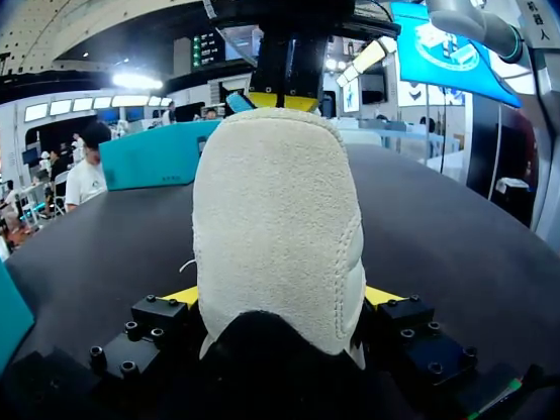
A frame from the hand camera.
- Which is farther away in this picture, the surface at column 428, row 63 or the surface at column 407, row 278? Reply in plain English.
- The surface at column 428, row 63 is further away.
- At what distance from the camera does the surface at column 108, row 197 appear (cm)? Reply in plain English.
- 41.4cm.
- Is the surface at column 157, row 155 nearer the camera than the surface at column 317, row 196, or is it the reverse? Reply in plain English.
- The closer one is the surface at column 317, row 196.
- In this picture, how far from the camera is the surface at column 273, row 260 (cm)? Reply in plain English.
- Somewhere near 6.4cm.
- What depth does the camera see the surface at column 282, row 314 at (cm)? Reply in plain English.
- It's about 6.2cm away.
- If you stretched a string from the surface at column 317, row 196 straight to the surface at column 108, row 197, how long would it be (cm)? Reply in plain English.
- 56.8cm
